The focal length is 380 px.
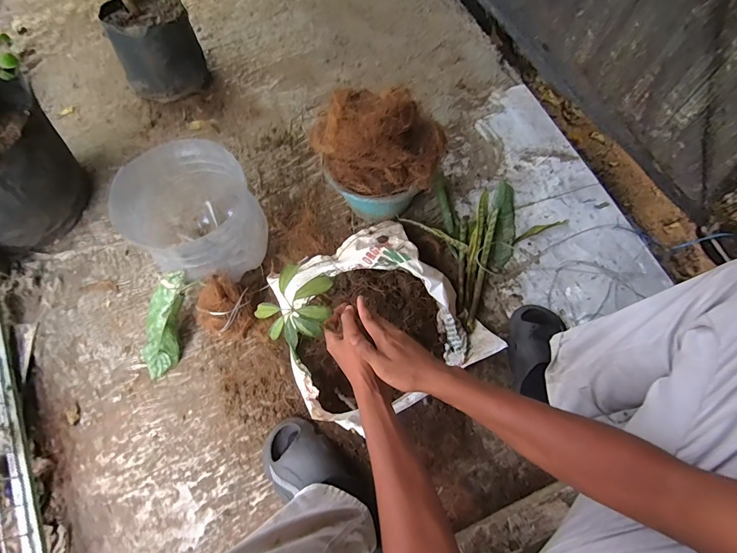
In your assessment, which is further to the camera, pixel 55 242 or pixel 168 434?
pixel 55 242

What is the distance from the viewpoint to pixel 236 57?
4.050 ft

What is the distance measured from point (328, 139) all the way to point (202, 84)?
2.021 ft

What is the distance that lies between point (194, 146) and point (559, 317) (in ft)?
2.784

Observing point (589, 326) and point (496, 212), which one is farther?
point (496, 212)

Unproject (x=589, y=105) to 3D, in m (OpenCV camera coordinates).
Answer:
(0.648, -0.502, 1.101)

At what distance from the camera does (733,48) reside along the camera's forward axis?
107.1 centimetres

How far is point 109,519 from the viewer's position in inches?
28.15

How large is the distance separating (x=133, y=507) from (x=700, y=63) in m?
1.916

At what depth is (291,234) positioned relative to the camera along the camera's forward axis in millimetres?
929

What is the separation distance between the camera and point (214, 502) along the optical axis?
71.5 cm

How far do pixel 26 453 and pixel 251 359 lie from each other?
1.487ft

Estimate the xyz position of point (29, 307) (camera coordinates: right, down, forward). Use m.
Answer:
(-0.786, 0.072, 0.873)

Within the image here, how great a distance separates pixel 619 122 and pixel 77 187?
4.757ft

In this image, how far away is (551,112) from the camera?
6.460 ft

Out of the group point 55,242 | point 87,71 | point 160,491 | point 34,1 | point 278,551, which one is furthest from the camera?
point 34,1

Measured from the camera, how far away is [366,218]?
940mm

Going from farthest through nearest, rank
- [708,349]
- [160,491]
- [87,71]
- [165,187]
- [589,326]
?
[87,71] > [165,187] > [160,491] > [589,326] > [708,349]

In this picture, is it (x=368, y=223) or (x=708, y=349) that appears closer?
(x=708, y=349)

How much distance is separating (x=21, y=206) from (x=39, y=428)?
18.31 inches

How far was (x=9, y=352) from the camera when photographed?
81.2 cm

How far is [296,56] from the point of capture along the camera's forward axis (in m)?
1.210

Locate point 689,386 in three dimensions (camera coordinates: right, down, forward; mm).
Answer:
(342, 117, 401)
